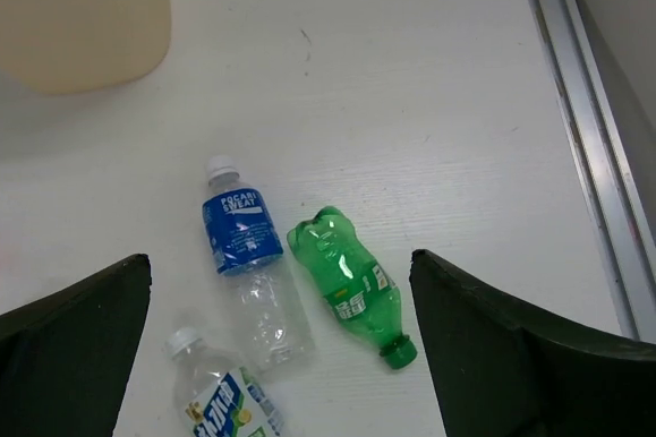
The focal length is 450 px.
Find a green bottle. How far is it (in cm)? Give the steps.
Location: (348, 280)
Endpoints: (307, 219), (410, 363)
Span in the image = sqrt((410 - 307)^2 + (363 - 219)^2) = 177 px
Actual span: about 15.7 cm
Depth = focal length * actual span / span in the image = 450 * 15.7 / 177 = 39.9 cm
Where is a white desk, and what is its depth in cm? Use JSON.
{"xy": [407, 76], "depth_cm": 49.9}
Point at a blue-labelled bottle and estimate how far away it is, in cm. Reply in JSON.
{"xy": [239, 231], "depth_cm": 41.1}
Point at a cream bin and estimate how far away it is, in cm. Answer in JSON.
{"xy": [54, 9], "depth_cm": 39.0}
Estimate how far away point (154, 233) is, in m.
0.48
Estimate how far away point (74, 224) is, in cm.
48.7
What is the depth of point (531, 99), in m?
0.48
